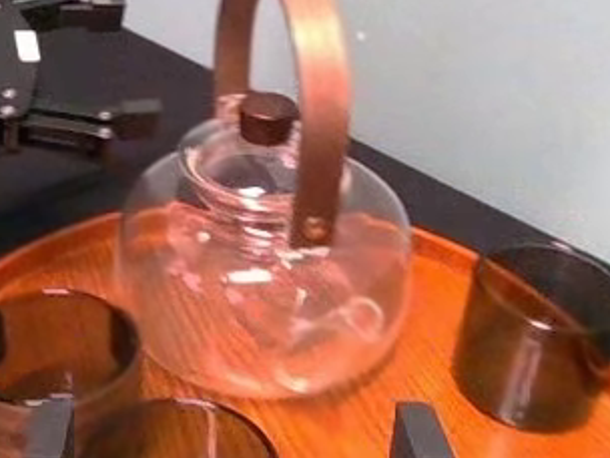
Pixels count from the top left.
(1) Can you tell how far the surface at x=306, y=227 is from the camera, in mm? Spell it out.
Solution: Three hundred fifteen millimetres
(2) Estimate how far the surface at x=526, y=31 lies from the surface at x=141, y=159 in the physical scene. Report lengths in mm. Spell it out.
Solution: Two hundred seventy millimetres
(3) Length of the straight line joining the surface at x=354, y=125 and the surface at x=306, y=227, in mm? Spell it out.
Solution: Three hundred twenty-six millimetres
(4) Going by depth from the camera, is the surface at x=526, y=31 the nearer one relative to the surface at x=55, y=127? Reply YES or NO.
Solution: NO
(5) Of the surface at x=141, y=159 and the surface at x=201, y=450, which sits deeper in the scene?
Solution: The surface at x=141, y=159
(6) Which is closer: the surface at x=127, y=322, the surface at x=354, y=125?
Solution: The surface at x=127, y=322
